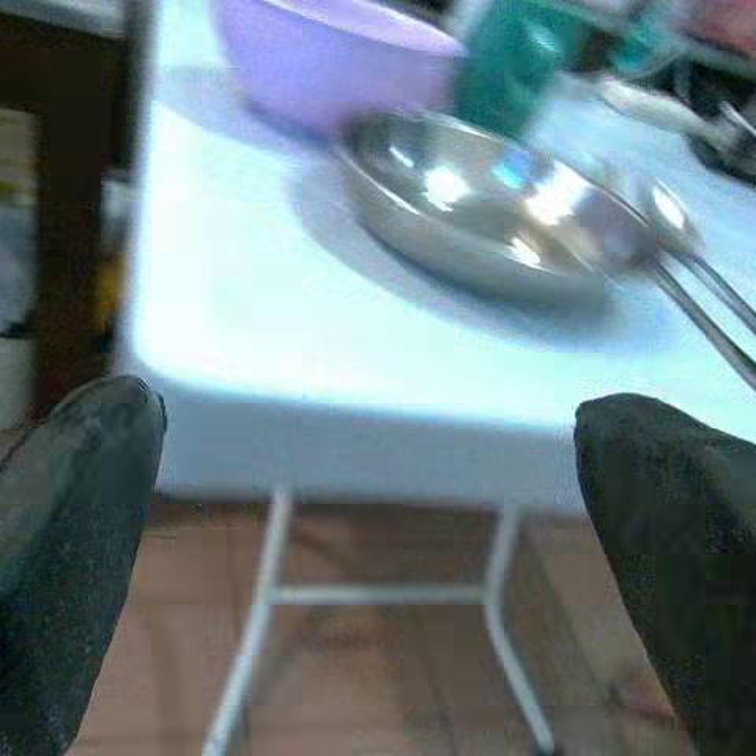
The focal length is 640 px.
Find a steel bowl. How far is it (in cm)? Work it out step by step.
Location: (476, 205)
Edge pixels: (339, 151), (625, 270)
Apparent size = sqrt((625 - 339)^2 + (270 - 151)^2) = 310 px
True size: about 14.4 cm
Depth = focal length * true size / apparent size = 640 * 14.4 / 310 = 29.7 cm
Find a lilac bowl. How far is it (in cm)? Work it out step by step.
Location: (318, 63)
Edge pixels: (233, 67), (454, 67)
Apparent size = 454 - 233 = 221 px
True size: about 12.4 cm
Depth = focal length * true size / apparent size = 640 * 12.4 / 221 = 35.9 cm
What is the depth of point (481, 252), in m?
0.253
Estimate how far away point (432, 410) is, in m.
0.193
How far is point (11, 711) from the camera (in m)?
0.061
